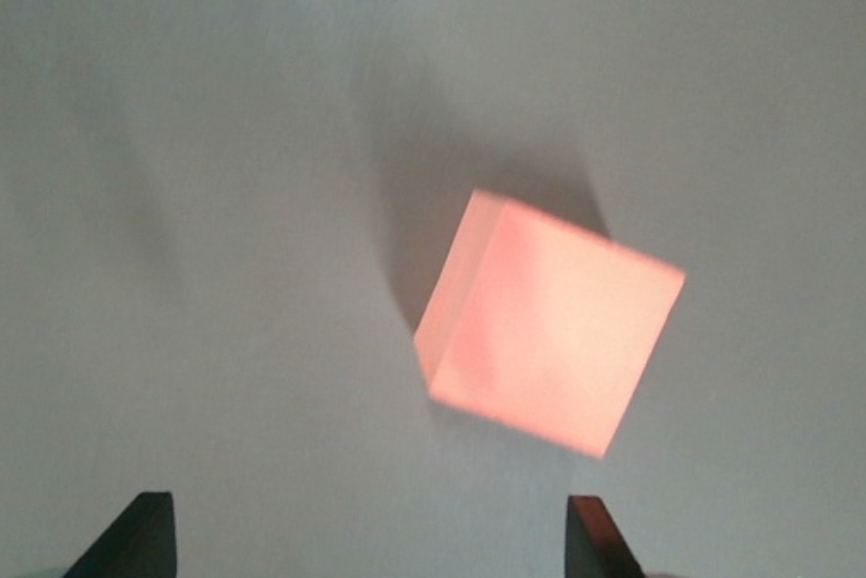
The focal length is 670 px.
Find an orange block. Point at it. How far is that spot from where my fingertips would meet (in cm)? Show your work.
Where the fingertips would meet: pixel (370, 533), depth: about 16.4 cm
Orange block: pixel (549, 321), depth: about 19.7 cm
Ahead = object depth - fingertip depth = 19.7 - 16.4 = 3.3 cm
Right of the fingertips: about 5.1 cm
Down from the fingertips: about -5.0 cm
Distance = sqrt(ahead^2 + right^2 + down^2) = sqrt(3.3^2 + 5.1^2 + (-5.0)^2) = 7.9 cm
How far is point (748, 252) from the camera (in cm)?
26.0
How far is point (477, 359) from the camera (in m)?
0.198
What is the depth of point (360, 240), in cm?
25.0
